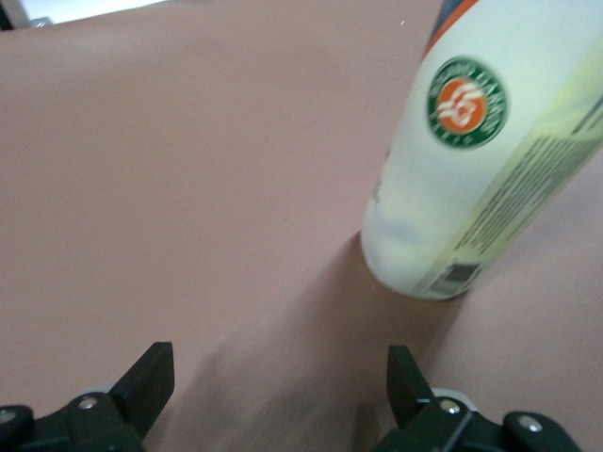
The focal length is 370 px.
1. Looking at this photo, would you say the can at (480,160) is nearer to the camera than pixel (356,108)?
yes
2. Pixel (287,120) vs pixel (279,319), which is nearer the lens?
pixel (279,319)
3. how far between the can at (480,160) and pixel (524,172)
1.6 cm
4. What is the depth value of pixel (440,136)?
13.5 cm
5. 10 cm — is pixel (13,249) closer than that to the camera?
no
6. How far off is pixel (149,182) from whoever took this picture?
23.8 cm
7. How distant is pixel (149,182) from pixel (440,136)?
18.3 cm
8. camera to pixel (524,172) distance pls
12.9 cm
